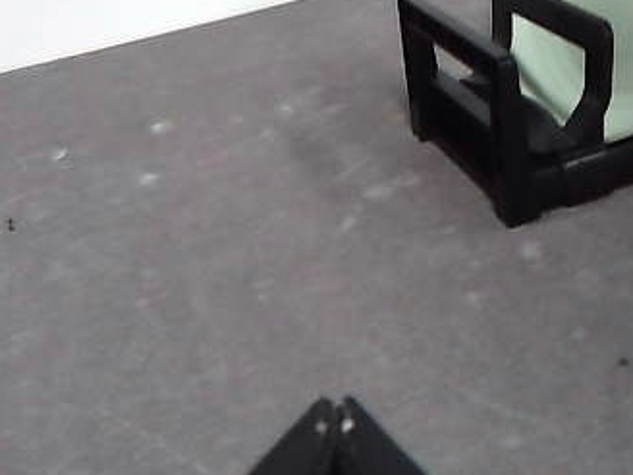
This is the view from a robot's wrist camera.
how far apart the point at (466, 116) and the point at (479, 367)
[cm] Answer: Somewhere around 15 cm.
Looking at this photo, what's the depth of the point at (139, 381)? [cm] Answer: About 34 cm.
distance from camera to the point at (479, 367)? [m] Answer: Close to 0.32 m.
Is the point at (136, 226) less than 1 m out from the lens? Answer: Yes.
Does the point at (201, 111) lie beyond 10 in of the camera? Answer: Yes.
